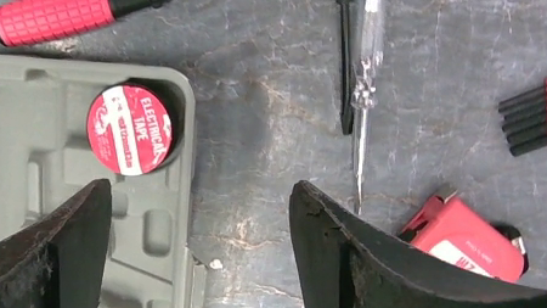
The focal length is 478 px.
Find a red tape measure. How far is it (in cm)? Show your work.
Pixel: (463, 238)
Edge pixels: (419, 210), (521, 276)
Size in pixels = √((521 - 419)² + (276 - 210)²) = 121 px
Actual size ≈ 6.0 cm
Distance = focal length · actual size / size in pixels = 478 · 6.0 / 121 = 23.7 cm
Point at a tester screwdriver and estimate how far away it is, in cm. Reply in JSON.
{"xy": [360, 49], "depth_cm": 24.1}
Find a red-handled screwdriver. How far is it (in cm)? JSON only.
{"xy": [98, 0], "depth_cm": 21.7}
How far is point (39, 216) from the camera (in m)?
0.257
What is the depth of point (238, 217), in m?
0.261
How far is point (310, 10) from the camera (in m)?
0.237
